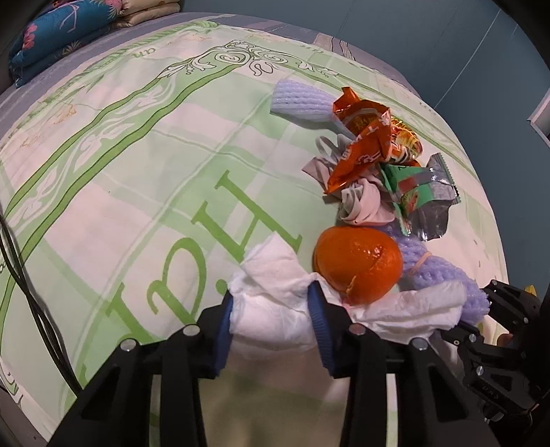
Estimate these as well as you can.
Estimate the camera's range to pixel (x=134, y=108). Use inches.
7.5 inches
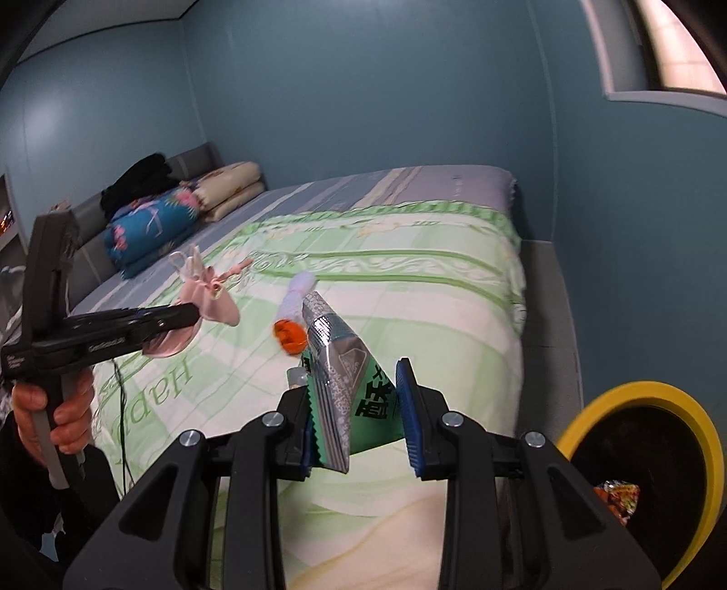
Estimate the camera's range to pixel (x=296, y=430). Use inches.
3.0 inches
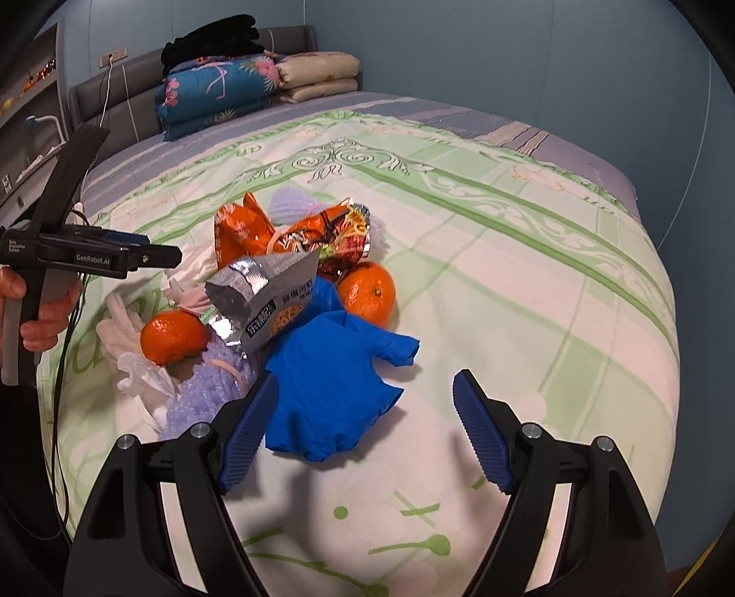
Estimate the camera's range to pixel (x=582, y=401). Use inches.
5.8 inches
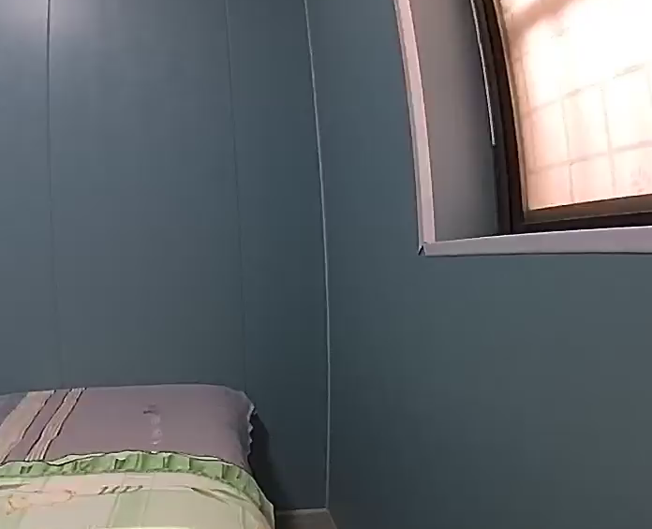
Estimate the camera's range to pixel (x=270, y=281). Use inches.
71.8 inches
